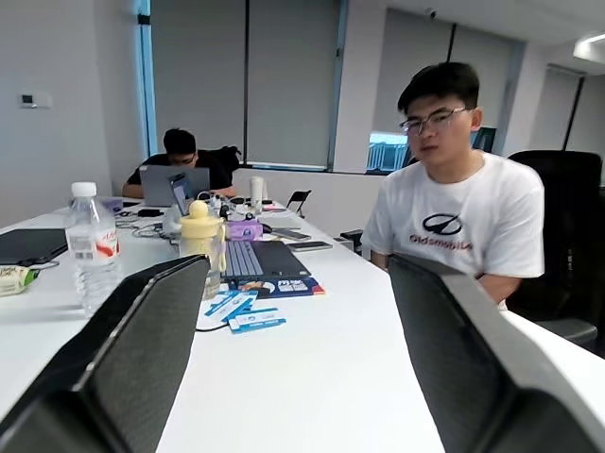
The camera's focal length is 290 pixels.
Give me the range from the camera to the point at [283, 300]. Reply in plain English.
The point at [283, 300] sits 59.4 centimeters from the camera.
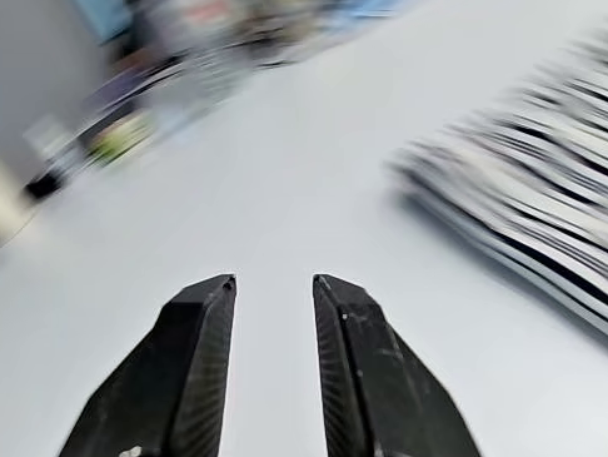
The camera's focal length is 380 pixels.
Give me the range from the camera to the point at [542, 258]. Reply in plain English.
The point at [542, 258] sits 16.1 centimeters from the camera.
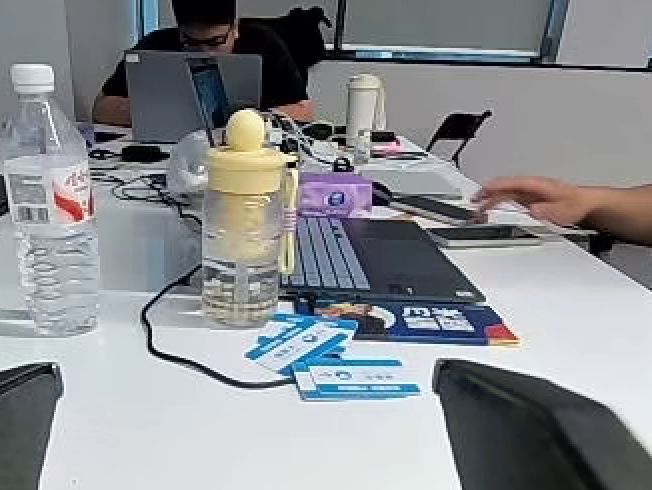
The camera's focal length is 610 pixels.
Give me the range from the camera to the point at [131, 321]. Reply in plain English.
The point at [131, 321] sits 57.4 centimeters from the camera.
